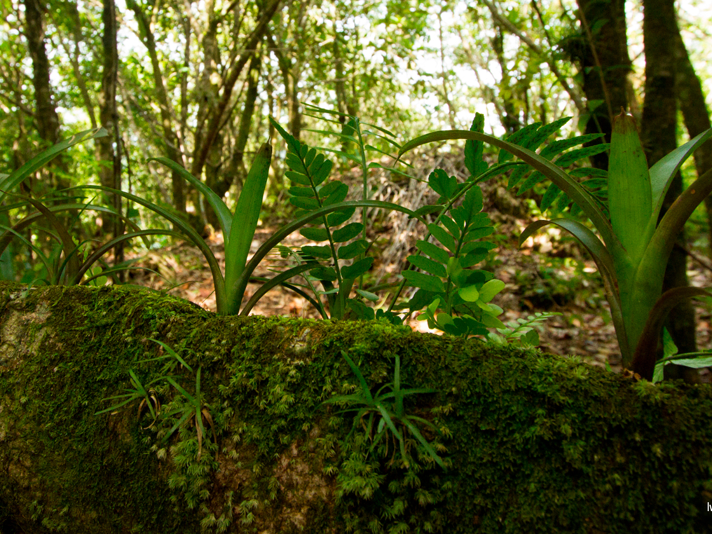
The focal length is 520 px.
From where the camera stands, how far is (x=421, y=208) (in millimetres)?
1251

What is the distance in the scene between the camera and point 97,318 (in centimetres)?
98

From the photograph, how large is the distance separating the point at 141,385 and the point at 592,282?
156 inches

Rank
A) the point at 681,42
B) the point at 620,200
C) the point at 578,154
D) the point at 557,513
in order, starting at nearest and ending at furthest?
1. the point at 557,513
2. the point at 620,200
3. the point at 578,154
4. the point at 681,42

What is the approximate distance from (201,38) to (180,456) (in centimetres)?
616

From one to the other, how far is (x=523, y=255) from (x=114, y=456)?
4041 mm

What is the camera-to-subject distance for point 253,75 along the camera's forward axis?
5.73 m

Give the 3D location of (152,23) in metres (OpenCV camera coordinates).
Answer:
(-2.60, -3.08, 6.24)

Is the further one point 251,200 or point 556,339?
point 556,339

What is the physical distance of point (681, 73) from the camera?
3.25m

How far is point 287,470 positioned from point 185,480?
0.17 m

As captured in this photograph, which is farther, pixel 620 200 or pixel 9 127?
pixel 9 127

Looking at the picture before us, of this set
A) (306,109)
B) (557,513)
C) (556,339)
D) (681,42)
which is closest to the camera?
(557,513)

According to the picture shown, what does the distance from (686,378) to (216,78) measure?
239 inches

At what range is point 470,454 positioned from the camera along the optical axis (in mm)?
725

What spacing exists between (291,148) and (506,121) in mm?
3876

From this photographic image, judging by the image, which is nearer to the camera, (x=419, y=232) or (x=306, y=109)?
(x=306, y=109)

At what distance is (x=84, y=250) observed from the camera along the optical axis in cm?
167

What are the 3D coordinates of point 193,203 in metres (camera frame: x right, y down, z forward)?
(-1.92, -0.75, 5.83)

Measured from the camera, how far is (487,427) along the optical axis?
2.40ft

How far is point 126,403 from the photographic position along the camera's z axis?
0.87 meters

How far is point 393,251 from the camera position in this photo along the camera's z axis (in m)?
3.88

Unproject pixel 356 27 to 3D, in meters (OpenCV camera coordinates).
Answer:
(-0.03, -3.29, 7.17)
